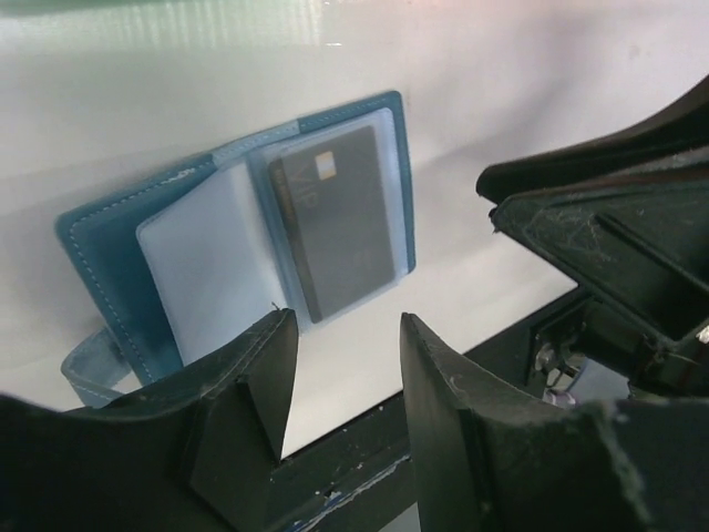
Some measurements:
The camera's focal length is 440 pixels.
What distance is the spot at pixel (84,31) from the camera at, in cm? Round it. 13
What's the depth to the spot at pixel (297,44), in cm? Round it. 17
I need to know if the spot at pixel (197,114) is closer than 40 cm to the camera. yes
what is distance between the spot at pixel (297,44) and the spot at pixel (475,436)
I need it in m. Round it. 0.17
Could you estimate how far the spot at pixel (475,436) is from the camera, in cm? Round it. 5
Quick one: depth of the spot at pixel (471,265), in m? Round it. 0.30
